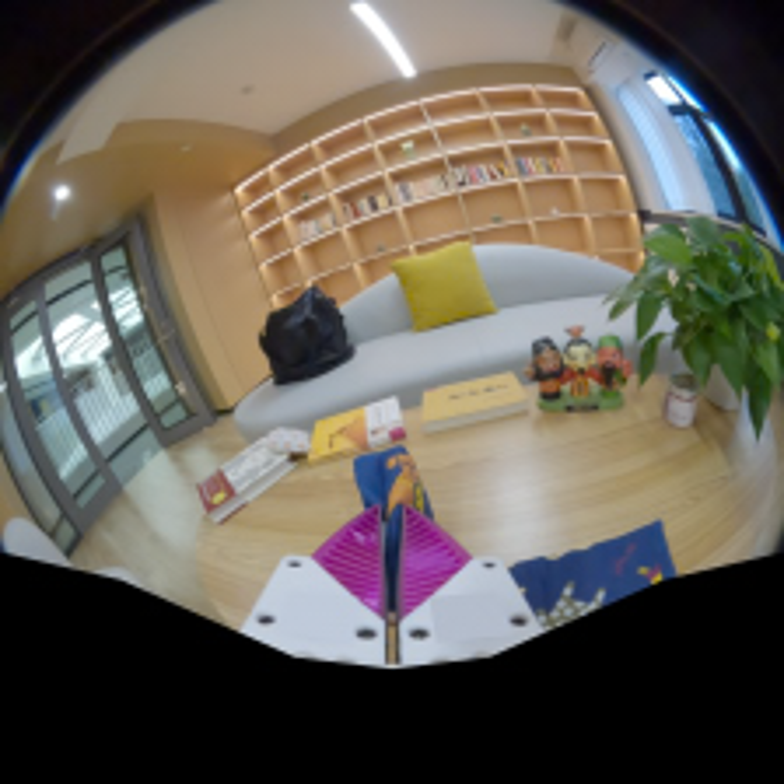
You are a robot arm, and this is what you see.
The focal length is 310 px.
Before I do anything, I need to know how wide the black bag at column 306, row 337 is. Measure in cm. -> 36 cm
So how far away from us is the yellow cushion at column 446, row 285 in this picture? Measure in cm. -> 134 cm
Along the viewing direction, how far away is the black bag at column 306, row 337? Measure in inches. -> 46 in
